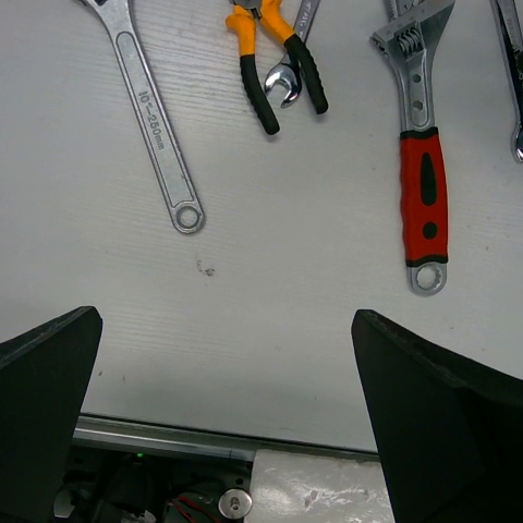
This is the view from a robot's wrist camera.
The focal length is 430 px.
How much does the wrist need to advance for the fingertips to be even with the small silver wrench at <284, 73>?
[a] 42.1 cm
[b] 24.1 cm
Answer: b
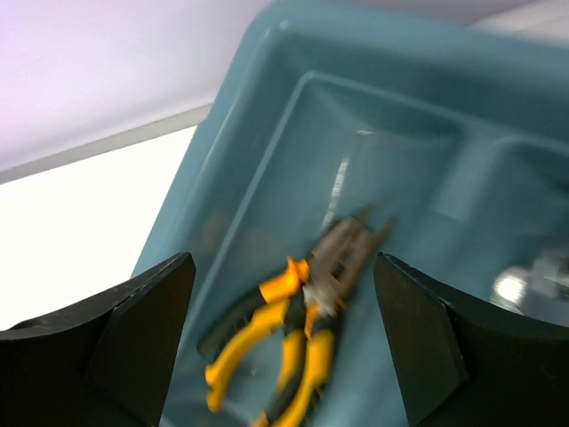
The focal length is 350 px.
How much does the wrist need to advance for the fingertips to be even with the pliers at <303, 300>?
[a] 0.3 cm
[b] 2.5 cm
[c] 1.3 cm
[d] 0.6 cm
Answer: b
